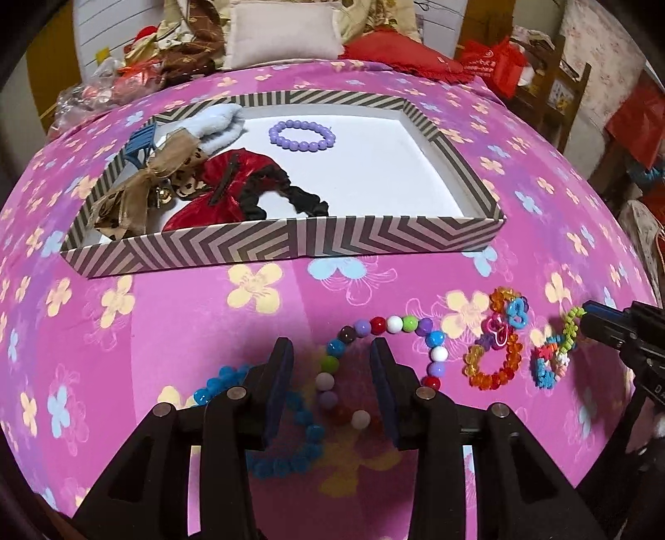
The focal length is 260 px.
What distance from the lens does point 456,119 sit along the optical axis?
34.1 cm

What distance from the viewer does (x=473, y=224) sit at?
0.14m

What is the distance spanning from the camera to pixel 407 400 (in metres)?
0.08

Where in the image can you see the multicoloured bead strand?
(391,326)

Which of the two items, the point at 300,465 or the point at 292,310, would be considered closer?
the point at 300,465

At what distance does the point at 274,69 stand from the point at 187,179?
0.43 meters

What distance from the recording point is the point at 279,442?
0.10 m

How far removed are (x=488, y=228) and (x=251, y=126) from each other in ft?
0.88

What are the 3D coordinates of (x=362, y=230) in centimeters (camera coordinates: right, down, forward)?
(1.6, -2.7, 13.9)

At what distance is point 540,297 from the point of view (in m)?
0.16

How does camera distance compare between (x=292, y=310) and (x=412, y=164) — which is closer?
(x=292, y=310)

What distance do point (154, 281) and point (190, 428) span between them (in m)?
0.12

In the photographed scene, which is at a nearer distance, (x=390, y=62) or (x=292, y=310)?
(x=292, y=310)

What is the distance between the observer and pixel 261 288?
148 mm

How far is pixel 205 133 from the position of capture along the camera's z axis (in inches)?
7.64

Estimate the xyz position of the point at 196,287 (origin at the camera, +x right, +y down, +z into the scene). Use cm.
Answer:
(-8.6, 0.5, 14.5)

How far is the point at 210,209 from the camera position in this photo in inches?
5.98

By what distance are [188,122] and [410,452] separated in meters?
0.32
